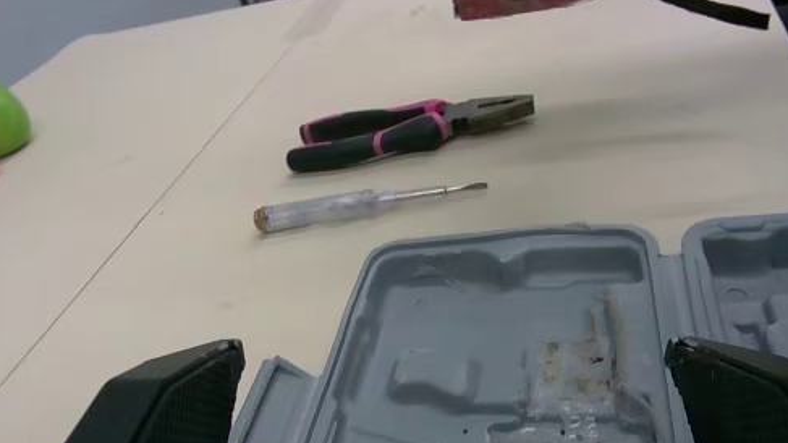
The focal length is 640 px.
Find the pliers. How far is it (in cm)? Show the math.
Position in the image: (347, 139)
Edges: (289, 151), (532, 103)
Size in the image = sqrt((532 - 289)**2 + (151 - 103)**2) = 248 px
Real size ~ 15.4 cm
Distance from the camera = focal length * real size / size in the image = 640 * 15.4 / 248 = 39.7 cm
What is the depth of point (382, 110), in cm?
41.9
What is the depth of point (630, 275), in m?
0.25
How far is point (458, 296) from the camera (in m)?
0.27
